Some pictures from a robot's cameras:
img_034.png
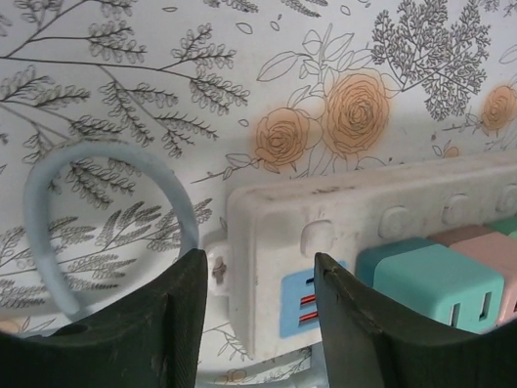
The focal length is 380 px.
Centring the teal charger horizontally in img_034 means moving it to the left.
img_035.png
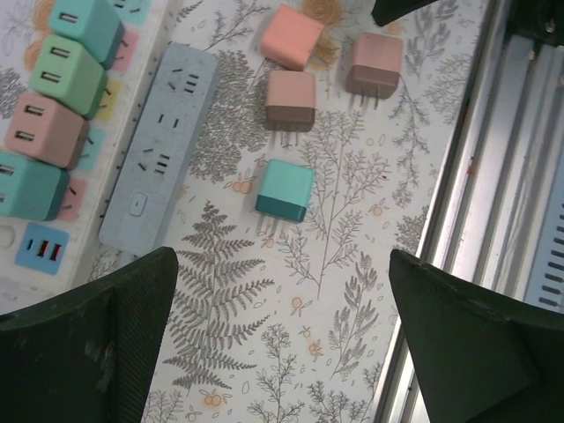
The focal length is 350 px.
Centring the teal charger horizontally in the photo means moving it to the right.
